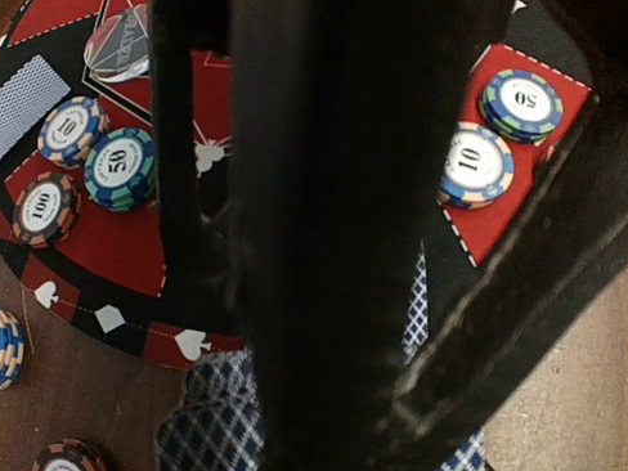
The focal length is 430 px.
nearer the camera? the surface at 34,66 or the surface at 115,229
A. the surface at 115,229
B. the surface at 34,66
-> A
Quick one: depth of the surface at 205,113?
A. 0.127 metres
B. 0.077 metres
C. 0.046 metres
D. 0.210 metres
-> D
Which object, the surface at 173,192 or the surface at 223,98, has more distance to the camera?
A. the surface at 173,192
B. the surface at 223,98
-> B
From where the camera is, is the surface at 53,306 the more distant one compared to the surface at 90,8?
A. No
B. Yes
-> A
